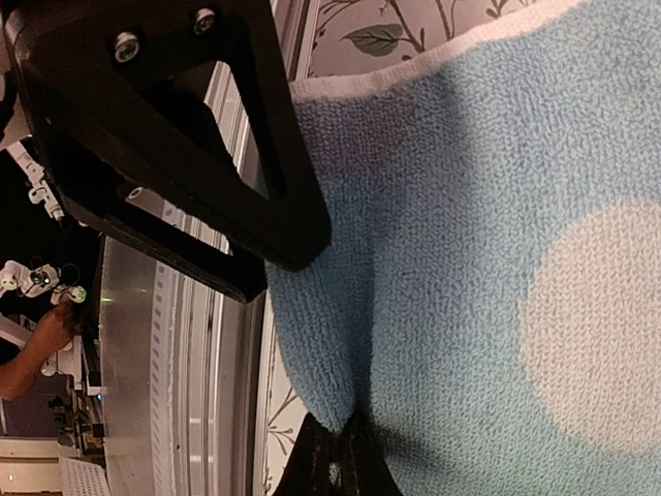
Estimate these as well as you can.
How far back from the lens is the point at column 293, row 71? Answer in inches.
Approx. 6.2 in.

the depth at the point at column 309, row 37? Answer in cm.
Approx. 15.0 cm.

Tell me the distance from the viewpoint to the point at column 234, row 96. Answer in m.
Approx. 0.197 m.

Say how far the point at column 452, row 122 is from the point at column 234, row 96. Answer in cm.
Approx. 16.0 cm.

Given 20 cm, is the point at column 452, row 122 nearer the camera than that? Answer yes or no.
Yes.

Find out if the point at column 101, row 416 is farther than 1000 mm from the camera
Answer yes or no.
No.

